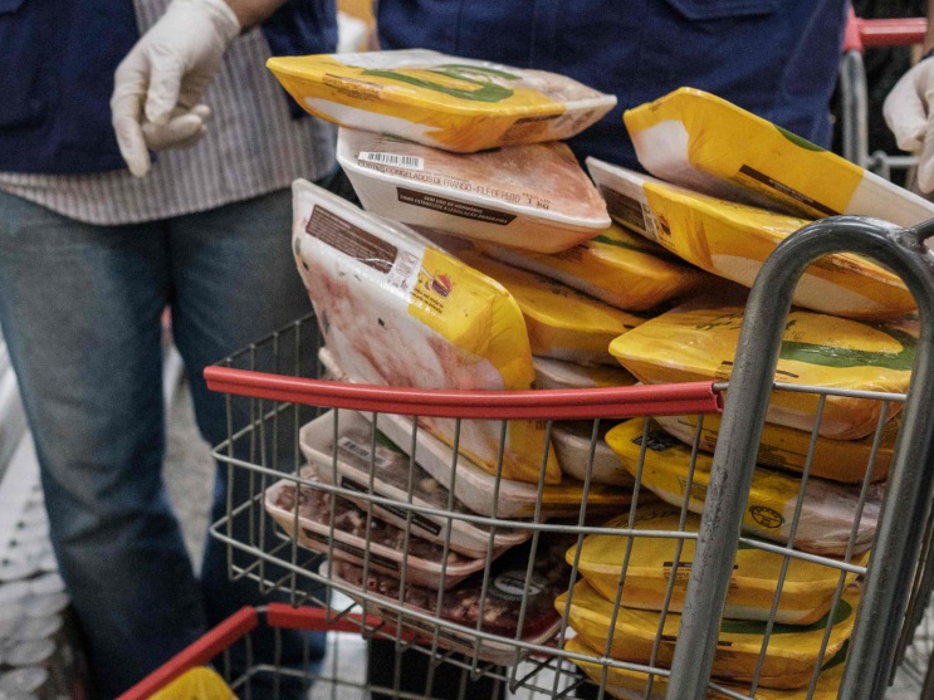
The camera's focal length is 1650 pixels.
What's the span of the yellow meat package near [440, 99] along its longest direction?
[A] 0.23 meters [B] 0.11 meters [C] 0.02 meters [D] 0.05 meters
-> [A] 0.23 meters
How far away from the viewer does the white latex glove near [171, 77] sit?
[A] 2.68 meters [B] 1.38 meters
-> [B] 1.38 meters
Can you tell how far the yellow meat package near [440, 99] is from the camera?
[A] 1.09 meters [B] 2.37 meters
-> [A] 1.09 meters
